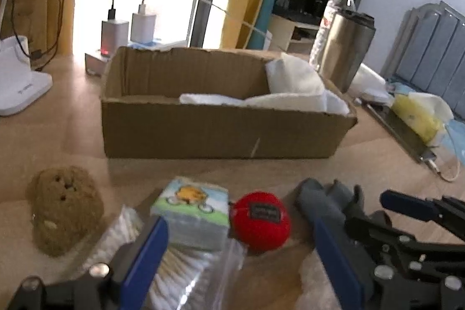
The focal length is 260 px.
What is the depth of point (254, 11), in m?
1.017
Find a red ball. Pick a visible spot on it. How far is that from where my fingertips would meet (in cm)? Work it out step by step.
Where the fingertips would meet: pixel (238, 222), depth ≈ 13.1 cm
Red ball: pixel (261, 222), depth ≈ 17.8 cm
Forward = object depth - fingertip depth = 17.8 - 13.1 = 4.7 cm
Right of the fingertips ≈ 1.6 cm
Down from the fingertips ≈ 1.3 cm
Straight-line distance = √(forward² + right² + down²) = √(4.7² + 1.6² + 1.3²) = 5.1 cm
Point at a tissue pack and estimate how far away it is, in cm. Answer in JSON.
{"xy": [195, 209], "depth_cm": 14.5}
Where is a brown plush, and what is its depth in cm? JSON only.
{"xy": [67, 209], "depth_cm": 14.0}
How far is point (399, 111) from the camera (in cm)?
45.1
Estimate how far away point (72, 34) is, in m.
0.434
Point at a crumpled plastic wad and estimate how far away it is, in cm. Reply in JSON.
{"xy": [318, 303], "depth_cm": 12.2}
